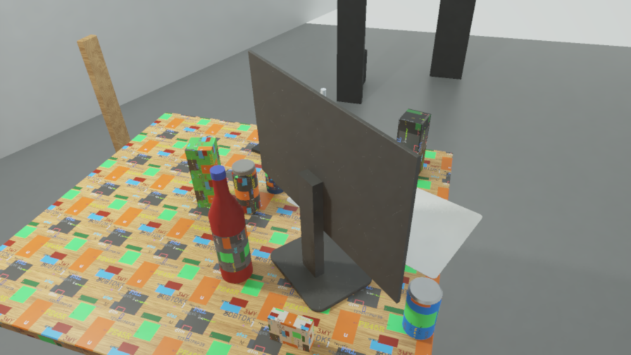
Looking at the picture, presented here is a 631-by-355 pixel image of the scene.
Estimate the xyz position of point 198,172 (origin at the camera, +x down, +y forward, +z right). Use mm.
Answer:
(-14, 1160, -313)

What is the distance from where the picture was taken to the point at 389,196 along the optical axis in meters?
0.681

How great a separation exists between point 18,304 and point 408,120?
3.495ft

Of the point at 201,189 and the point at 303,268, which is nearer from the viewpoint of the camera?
the point at 303,268

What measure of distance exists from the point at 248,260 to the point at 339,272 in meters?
0.214

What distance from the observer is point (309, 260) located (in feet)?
3.272

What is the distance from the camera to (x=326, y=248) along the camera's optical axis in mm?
1080

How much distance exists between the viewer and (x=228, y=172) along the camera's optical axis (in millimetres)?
1368

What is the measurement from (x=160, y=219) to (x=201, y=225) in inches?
4.81

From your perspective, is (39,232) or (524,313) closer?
(39,232)

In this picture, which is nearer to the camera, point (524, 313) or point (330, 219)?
point (330, 219)

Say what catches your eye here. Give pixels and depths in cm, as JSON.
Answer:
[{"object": "jar", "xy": [246, 185], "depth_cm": 114.2}, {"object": "monitor", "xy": [334, 189], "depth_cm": 82.7}, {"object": "box", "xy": [200, 167], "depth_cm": 115.0}]

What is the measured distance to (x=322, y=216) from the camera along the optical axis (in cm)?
90.8

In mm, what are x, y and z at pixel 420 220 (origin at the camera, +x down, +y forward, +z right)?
(116, 1169, 285)

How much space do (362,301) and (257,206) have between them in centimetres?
40.9

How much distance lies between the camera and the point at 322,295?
96.4 cm

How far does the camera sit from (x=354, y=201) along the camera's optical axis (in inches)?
30.68

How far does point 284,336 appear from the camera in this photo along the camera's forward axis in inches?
33.92
